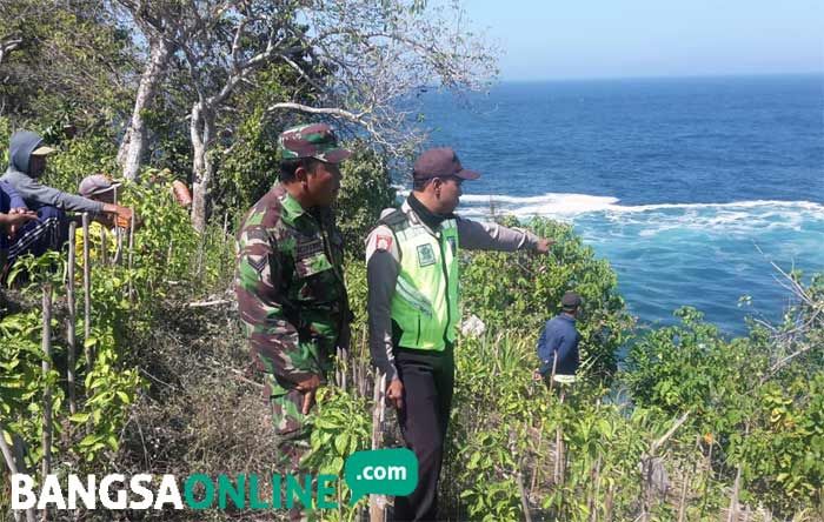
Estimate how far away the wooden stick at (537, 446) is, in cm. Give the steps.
Opposite edges: (536, 426), (534, 493)
Physical size ~ 32.9 cm
Size in the image = sqrt((536 - 534)**2 + (493 - 426)**2) = 67 px
Focal length ~ 800 px
Depth = focal length * physical size / size in the image = 800 * 32.9 / 67 = 392.8 cm
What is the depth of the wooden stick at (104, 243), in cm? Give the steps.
Opposite edges: (103, 227), (104, 264)
Physical size ~ 21.7 cm
Size in the image = sqrt((104 - 103)**2 + (264 - 227)**2) = 37 px
Depth = focal length * physical size / size in the image = 800 * 21.7 / 37 = 469.2 cm
